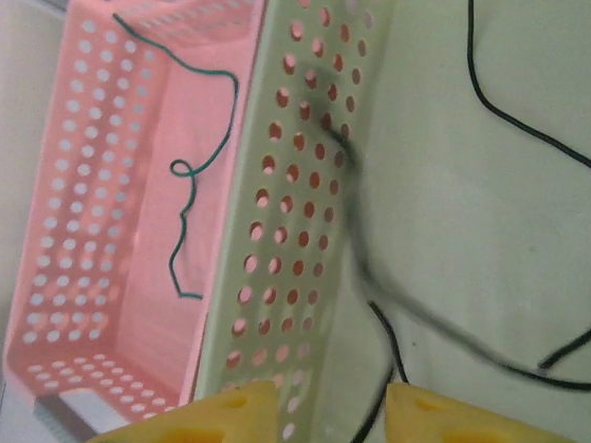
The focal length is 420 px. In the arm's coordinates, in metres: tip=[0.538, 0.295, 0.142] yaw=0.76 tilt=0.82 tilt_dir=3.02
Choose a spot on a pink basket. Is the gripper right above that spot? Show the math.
Pink basket: at (100, 320)
Spot straight below the gripper: (473, 355)
Gap right in the image ≈ -0.302 m
Gap up in the image ≈ 0.010 m
Image right, in the arm's axes = (cos(yaw), sin(yaw)) = (cos(0.76), sin(0.76)) = (0.725, 0.689)
Image up, in the arm's axes = (-sin(yaw), cos(yaw)) = (-0.689, 0.725)
Move = gap right · image right + gap up · image up = -0.302 · (0.725, 0.689) + 0.010 · (-0.689, 0.725) = (-0.226, -0.201) m
New position = tip + move = (0.538, 0.295) + (-0.226, -0.201) = (0.312, 0.094) m
Distance to move = √((-0.226)² + (-0.201)²) = 0.302 m
Lined up (within 0.02 m)? 0.302 ≥ 0.02, so no
